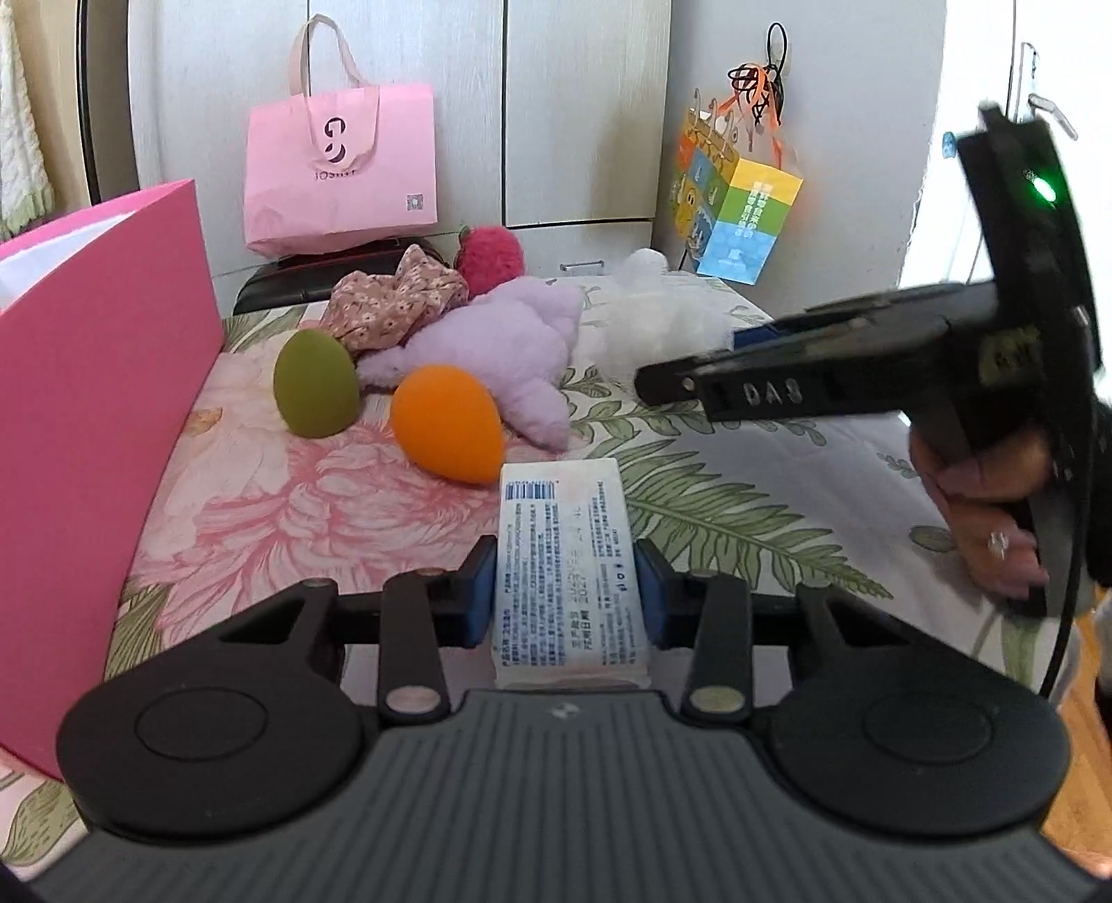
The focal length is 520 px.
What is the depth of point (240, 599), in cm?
14.5
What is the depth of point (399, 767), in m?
0.048
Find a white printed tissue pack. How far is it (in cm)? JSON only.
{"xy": [569, 625], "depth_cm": 12.1}
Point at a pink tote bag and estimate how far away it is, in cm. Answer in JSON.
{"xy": [341, 167], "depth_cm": 68.3}
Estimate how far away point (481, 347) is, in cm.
22.0
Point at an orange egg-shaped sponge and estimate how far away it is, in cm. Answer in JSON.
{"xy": [445, 421], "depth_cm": 18.7}
